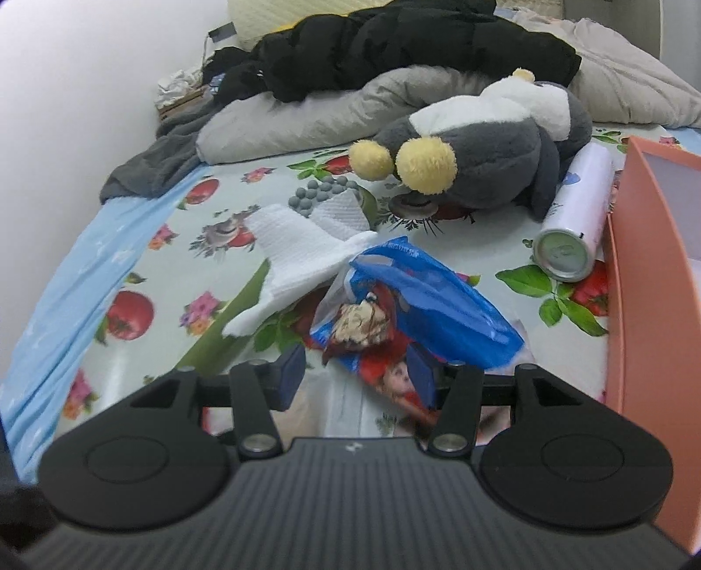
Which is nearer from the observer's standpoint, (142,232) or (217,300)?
(217,300)

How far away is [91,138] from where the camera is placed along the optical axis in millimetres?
1011

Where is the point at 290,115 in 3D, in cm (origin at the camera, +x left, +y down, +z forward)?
(11.9, -28.1, 53.1)

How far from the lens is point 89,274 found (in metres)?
0.44

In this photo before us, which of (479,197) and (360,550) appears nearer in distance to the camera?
(360,550)

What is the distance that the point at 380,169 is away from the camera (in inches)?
12.64

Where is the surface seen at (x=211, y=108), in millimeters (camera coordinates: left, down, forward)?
(415, -468, 782)

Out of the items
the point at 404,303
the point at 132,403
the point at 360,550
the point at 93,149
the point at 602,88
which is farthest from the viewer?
the point at 93,149

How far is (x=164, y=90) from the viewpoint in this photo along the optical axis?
51.02 inches

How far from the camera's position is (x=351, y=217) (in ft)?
0.99

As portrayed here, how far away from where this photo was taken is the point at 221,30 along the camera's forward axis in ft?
4.58

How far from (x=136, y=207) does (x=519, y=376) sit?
0.72 metres

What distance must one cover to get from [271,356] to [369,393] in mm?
93

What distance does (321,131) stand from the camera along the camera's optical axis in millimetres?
489

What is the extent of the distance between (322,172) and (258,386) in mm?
400

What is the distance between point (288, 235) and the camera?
282mm

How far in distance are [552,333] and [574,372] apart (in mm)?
37

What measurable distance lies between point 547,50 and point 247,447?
540 millimetres

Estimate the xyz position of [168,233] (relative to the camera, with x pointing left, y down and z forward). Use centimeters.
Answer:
(27.4, -5.6, 41.8)

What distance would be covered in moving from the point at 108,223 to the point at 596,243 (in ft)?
2.75

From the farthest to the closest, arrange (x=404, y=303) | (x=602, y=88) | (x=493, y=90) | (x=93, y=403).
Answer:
1. (x=602, y=88)
2. (x=493, y=90)
3. (x=93, y=403)
4. (x=404, y=303)

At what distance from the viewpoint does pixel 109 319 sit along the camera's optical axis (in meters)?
0.29

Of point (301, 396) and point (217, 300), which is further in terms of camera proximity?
point (217, 300)
